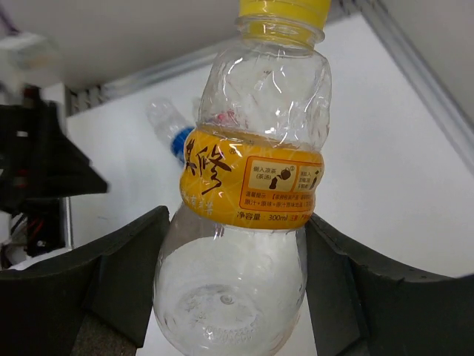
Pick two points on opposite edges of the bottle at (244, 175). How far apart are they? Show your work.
Real size: about 5.5 cm
Edges: (184, 166), (315, 186)
Size in the image = sqrt((315 - 184)^2 + (186 - 166)^2) = 133 px
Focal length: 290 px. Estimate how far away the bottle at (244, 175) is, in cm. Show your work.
Depth = focal length * real size / size in the image = 290 * 5.5 / 133 = 12.0 cm
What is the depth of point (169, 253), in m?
0.123
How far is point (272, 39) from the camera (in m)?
0.116
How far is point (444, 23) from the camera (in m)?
0.499
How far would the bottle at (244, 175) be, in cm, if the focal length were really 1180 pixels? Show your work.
Depth = focal length * real size / size in the image = 1180 * 5.5 / 133 = 48.8 cm
